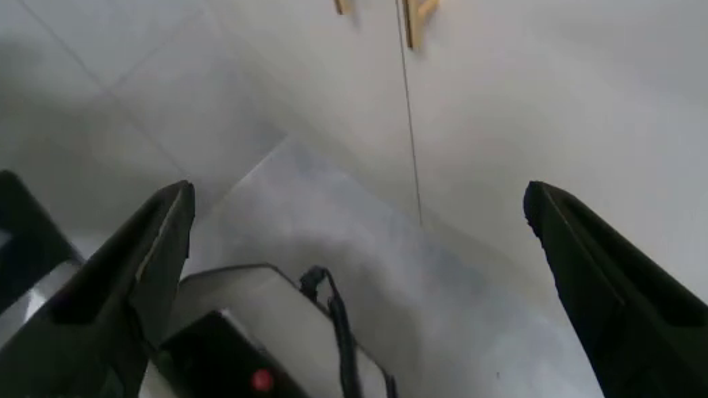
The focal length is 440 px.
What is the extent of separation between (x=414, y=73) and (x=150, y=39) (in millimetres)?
463

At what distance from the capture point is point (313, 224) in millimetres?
930

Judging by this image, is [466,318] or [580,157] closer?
[580,157]

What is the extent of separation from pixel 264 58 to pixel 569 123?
50.8cm

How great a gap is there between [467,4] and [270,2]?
0.992 feet

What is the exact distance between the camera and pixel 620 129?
11.84 inches

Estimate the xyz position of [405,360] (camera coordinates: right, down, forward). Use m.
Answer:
(0.091, 0.287, 0.787)

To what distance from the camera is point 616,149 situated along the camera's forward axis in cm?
31.8

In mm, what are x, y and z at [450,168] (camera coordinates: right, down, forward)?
(117, -37, 548)

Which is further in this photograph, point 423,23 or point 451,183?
point 451,183

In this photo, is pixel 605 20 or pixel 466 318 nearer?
pixel 605 20

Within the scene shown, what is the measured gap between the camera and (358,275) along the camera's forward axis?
0.867m

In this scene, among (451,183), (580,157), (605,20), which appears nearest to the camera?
(605,20)

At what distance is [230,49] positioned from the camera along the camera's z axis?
0.786 metres

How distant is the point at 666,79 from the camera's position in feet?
0.817

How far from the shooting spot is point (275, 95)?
0.810 metres

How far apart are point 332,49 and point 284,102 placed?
0.314 metres

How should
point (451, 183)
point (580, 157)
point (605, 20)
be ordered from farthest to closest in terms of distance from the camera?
point (451, 183) → point (580, 157) → point (605, 20)

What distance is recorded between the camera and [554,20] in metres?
0.270

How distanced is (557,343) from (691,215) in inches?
19.41

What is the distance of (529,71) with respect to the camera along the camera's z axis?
317 millimetres

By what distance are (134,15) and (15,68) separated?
0.176m

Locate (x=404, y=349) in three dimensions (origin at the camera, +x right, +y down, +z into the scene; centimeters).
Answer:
(8.9, 27.0, 79.4)
